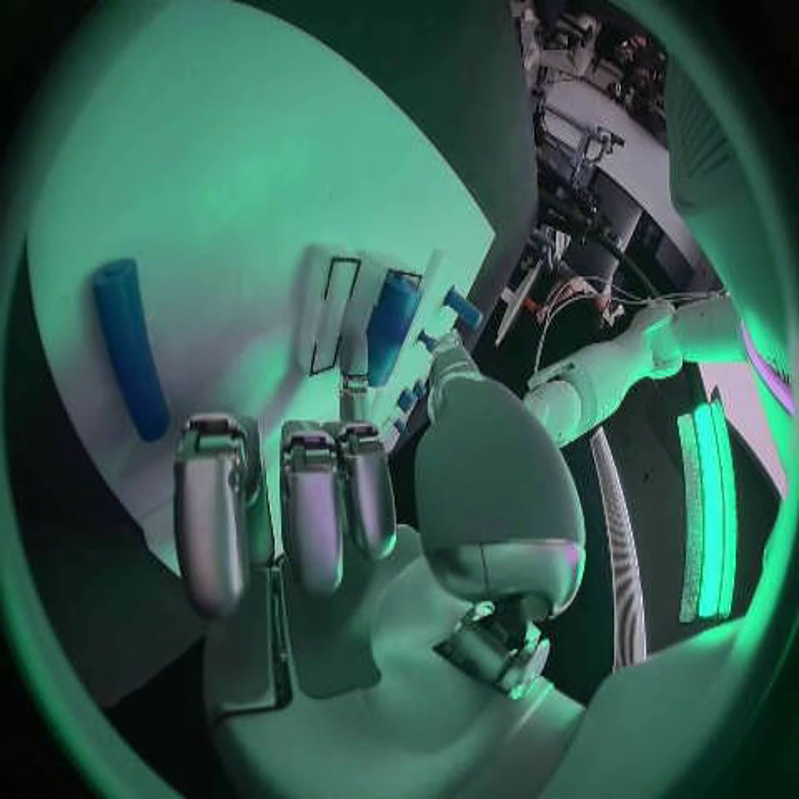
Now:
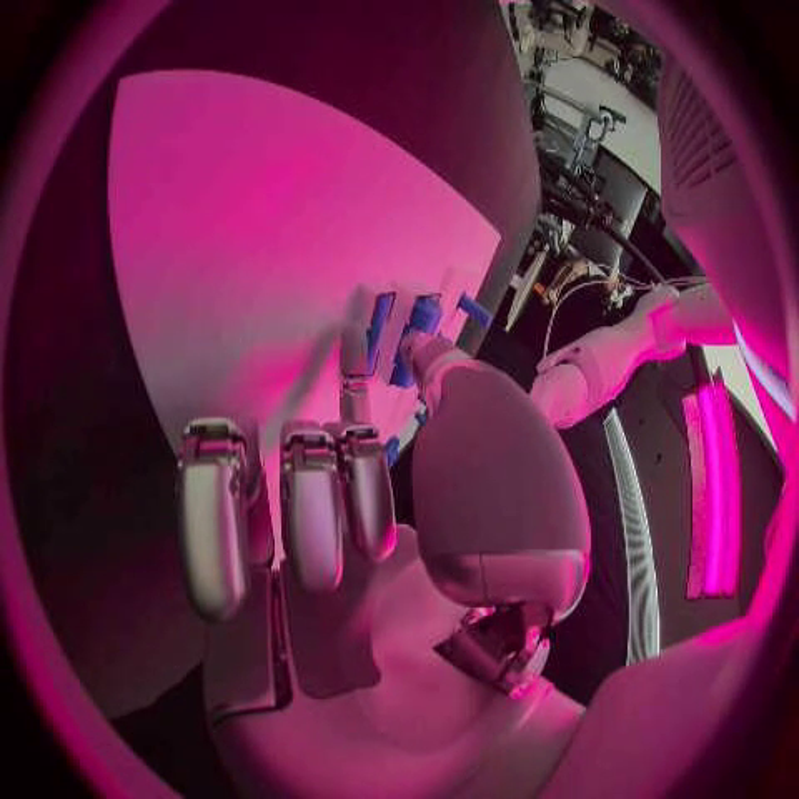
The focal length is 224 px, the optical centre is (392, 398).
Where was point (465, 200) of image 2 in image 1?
[456, 173]
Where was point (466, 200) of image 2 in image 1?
[458, 174]
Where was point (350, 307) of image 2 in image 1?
[302, 270]
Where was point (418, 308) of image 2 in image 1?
[390, 286]
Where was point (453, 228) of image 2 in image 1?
[441, 203]
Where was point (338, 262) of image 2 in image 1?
[284, 205]
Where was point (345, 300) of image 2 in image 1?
[294, 260]
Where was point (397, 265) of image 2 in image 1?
[367, 228]
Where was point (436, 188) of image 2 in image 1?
[421, 146]
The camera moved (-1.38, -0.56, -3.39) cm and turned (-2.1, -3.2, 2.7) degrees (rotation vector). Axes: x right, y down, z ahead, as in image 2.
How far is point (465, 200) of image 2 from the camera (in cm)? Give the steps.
Match in image 1: (456, 173)
Lens distortion: too large to triangulate
Estimated depth: about 15.8 cm
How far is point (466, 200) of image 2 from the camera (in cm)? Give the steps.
Match in image 1: (458, 174)
Lens distortion: too large to triangulate
Estimated depth: about 16.0 cm
